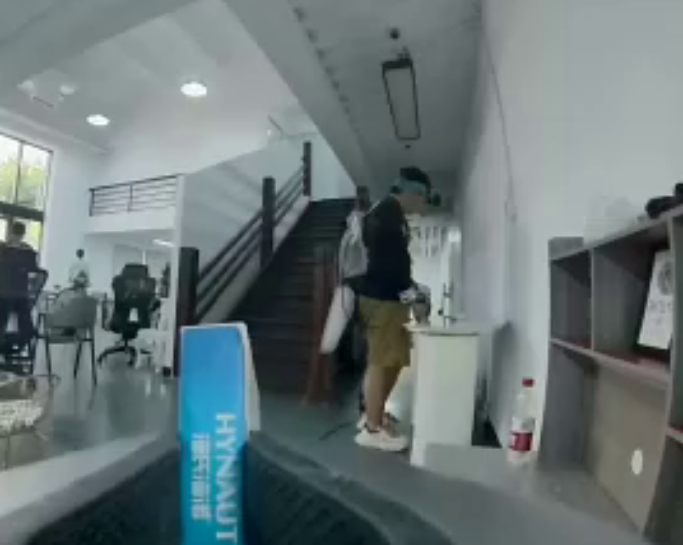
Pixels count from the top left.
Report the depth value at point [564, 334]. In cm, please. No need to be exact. 103 centimeters.
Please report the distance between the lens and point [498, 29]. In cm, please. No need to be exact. 181 centimeters.
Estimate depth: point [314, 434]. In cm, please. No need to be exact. 229 centimeters.
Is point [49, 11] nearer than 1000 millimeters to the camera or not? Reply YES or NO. NO.
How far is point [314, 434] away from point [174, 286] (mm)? 1859 millimeters.
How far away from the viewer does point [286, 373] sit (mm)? 3312 millimeters.
